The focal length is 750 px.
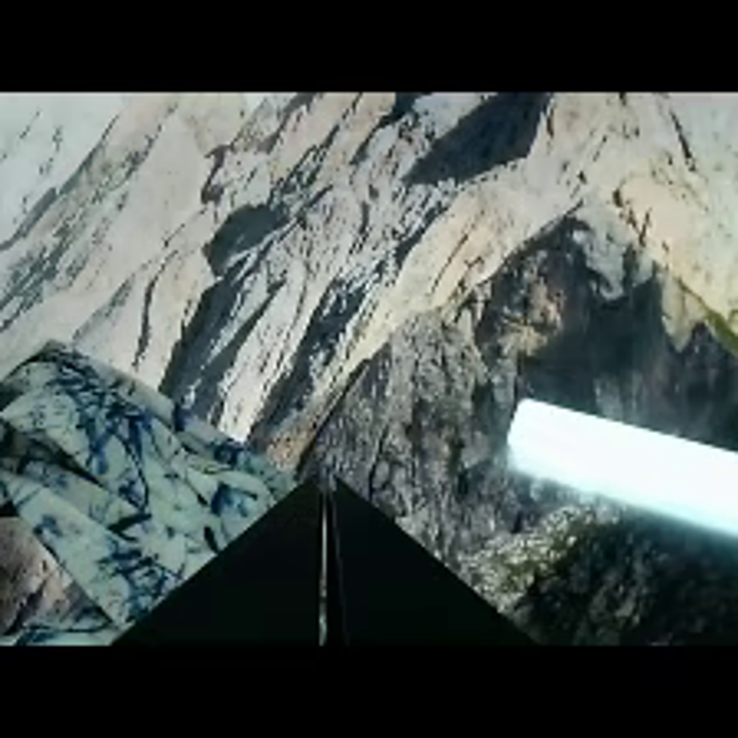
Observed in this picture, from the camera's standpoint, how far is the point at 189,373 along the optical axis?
22.97 inches

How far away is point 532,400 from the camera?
0.510 metres

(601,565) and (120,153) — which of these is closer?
(601,565)

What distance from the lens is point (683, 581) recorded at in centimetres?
44.3

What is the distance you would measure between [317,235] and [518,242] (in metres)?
0.160

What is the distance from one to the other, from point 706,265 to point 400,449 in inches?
9.74

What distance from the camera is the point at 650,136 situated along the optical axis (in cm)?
58.5

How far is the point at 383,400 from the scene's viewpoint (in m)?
0.534

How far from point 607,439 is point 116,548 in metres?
0.327

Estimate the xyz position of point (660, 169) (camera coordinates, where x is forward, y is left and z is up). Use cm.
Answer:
(56.8, -25.5, 18.0)

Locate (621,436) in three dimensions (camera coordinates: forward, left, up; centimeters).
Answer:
(48.6, -19.3, -1.7)

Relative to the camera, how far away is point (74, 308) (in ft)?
2.086

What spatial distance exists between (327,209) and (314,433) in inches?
8.10

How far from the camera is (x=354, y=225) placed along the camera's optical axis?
611 millimetres

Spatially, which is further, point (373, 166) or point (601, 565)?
point (373, 166)

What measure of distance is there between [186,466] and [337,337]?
0.148m

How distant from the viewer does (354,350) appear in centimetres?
55.8

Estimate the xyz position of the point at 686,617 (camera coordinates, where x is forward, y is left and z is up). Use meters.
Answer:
(0.434, -0.210, -0.119)

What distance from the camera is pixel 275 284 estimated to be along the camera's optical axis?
60.2 cm

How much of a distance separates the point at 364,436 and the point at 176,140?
0.361m
